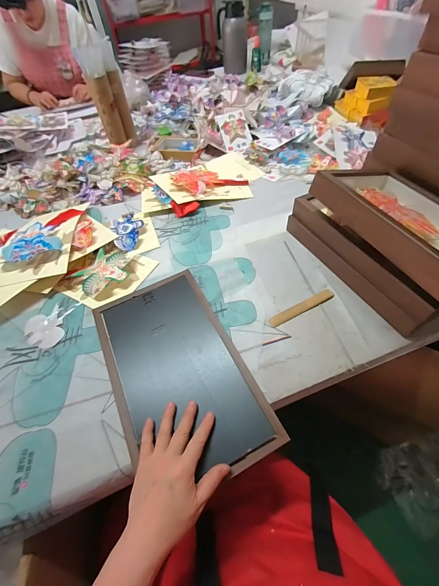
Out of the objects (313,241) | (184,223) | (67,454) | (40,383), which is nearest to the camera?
(67,454)

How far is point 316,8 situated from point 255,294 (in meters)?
2.427

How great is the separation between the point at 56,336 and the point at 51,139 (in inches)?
37.07

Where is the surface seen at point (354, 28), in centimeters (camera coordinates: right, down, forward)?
(61.1, -119.4, 117.5)

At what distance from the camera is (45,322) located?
540mm

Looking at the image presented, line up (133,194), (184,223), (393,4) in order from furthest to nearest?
(393,4) → (133,194) → (184,223)

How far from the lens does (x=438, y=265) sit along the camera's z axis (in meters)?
0.341

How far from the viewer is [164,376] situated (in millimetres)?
404

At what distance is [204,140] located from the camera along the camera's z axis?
89.0 cm

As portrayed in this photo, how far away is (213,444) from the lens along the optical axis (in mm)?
349

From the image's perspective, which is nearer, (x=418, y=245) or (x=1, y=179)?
(x=418, y=245)

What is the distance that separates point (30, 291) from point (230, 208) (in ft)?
1.740

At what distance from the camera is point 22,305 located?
0.558 m

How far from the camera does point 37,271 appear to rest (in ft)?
1.870

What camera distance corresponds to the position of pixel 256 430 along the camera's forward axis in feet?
1.164

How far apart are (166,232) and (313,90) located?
2.787 ft

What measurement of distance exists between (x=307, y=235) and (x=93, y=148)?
2.692 ft

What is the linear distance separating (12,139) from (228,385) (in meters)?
1.129

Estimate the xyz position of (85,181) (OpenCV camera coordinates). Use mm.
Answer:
(-428, -357, 834)

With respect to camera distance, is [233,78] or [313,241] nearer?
[313,241]

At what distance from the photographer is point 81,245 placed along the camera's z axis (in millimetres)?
629

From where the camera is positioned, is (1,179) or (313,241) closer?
(313,241)

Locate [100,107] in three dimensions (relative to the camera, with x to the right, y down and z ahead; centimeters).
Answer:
(-40.7, -63.4, 89.0)
